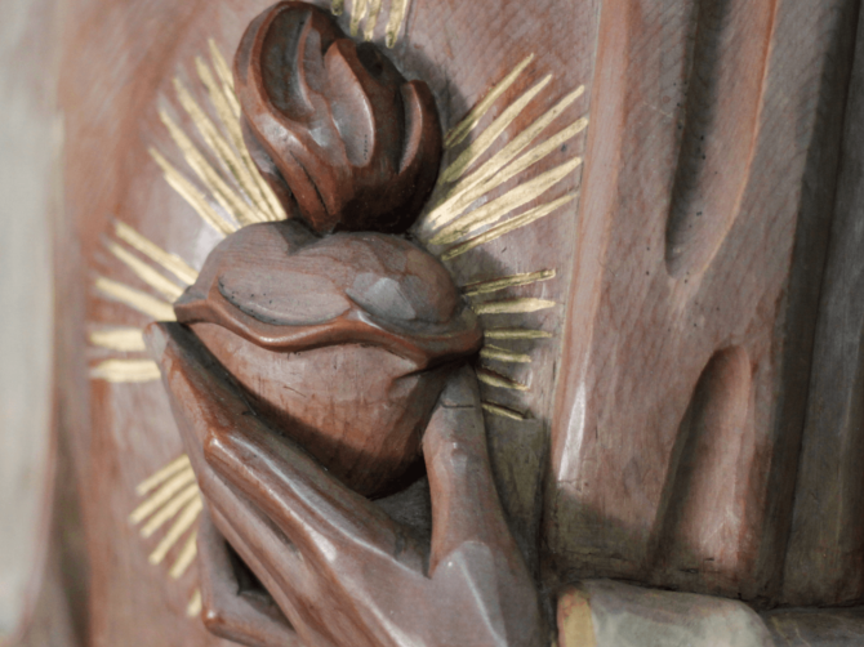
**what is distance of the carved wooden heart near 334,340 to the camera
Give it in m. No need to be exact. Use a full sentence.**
The carved wooden heart near 334,340 lies at roughly 0.32 meters from the camera.

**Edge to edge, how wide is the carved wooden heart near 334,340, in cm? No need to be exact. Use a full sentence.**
The real width of the carved wooden heart near 334,340 is roughly 6 centimeters.

